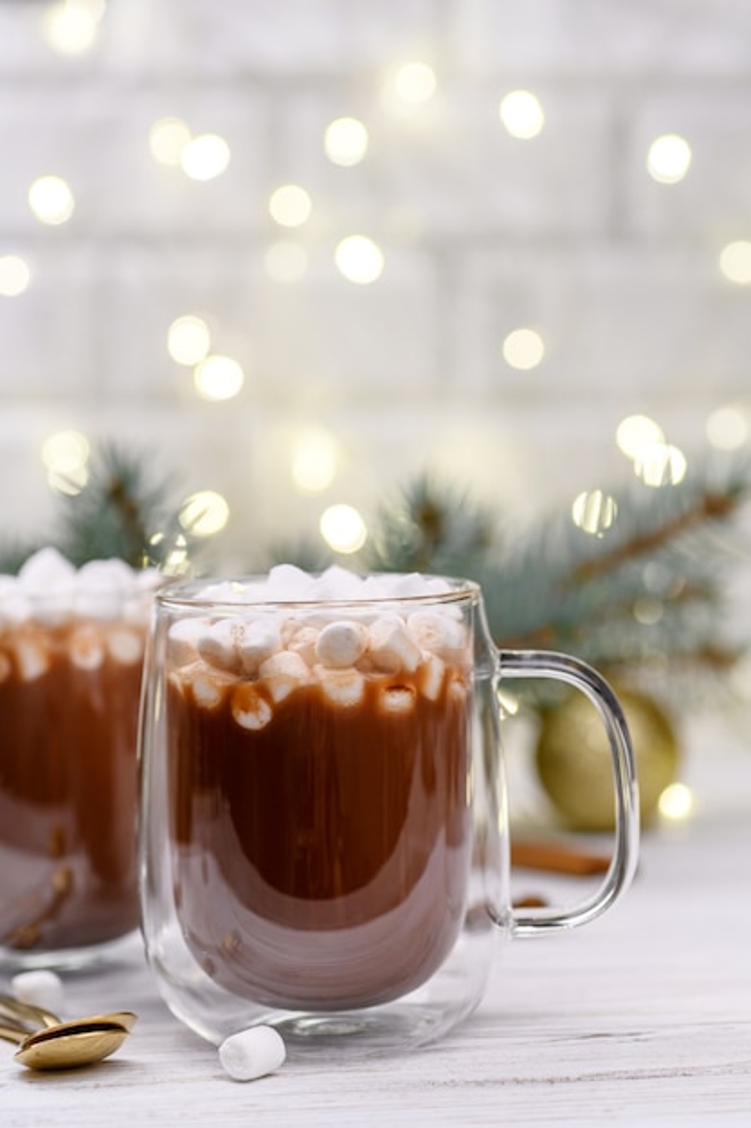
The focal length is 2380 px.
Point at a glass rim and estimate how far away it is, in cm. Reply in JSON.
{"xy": [368, 600], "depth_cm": 57.0}
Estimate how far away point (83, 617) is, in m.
0.644
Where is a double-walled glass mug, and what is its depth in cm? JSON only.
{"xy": [339, 808], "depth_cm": 57.0}
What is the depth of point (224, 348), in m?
1.013
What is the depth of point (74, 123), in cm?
100.5
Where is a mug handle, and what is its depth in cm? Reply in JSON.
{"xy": [618, 770], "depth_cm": 59.7}
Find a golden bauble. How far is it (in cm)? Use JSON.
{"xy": [591, 759], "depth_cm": 83.2}
